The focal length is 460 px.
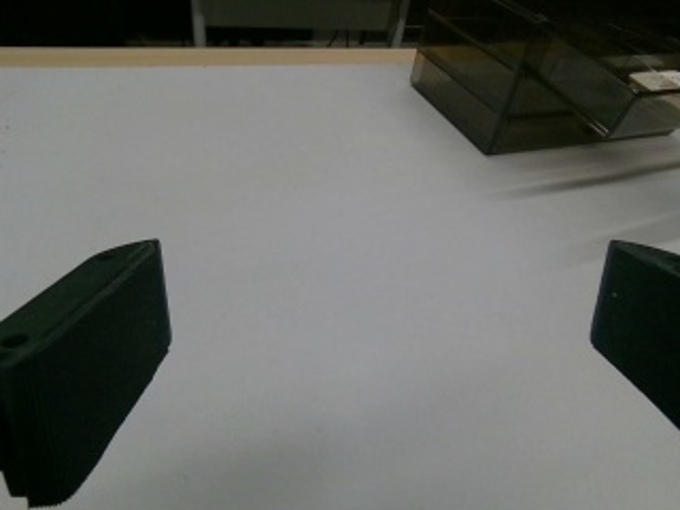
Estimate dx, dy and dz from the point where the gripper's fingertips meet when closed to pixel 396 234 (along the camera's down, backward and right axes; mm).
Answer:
(-15, -173, 22)

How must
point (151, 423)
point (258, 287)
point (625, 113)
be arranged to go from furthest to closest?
point (625, 113) > point (258, 287) > point (151, 423)

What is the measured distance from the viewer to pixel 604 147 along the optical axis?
0.421 metres

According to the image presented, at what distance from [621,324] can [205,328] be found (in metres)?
0.174

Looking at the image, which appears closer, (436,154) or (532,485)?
(532,485)

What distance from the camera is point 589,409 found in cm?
21.2

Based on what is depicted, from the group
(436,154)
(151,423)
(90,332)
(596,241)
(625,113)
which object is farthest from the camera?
(436,154)

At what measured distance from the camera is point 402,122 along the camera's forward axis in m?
0.396

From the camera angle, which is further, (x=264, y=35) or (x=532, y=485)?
(x=264, y=35)

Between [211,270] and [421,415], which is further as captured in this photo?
[211,270]

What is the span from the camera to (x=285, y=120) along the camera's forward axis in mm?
369

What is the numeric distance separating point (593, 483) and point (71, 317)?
205 millimetres

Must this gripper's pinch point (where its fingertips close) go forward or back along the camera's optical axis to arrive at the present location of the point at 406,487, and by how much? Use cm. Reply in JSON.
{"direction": "forward", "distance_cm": 6.4}

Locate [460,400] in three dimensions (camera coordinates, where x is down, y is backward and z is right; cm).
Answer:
(6.6, -20.6, 5.4)

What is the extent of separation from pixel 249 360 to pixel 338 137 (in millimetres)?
212

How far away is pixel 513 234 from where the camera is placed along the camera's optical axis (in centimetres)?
30.1

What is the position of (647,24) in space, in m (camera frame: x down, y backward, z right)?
(-0.211, -0.412, 0.281)

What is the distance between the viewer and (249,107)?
1.232ft

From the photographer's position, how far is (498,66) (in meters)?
0.340

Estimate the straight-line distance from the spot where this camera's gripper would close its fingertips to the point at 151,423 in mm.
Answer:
127

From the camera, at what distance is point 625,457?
0.196m

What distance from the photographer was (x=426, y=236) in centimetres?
28.7

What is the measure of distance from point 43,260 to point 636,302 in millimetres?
251

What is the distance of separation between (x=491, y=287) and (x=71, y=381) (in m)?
0.233

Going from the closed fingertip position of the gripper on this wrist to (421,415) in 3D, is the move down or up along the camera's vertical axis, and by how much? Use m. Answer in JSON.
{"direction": "down", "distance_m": 0.067}

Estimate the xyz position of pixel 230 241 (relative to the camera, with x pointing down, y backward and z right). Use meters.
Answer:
(-0.008, -0.260, -0.061)

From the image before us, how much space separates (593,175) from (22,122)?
43.2 centimetres
